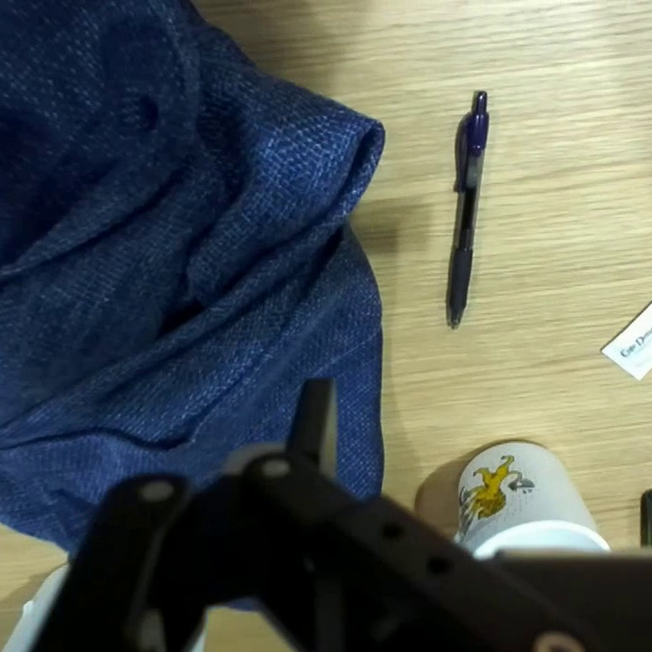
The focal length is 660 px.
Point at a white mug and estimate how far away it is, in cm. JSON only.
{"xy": [521, 501], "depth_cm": 42.0}
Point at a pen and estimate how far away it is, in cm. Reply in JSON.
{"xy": [473, 129], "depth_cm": 35.0}
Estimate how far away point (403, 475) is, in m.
0.486
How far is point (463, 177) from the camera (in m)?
0.366
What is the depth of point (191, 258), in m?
0.301
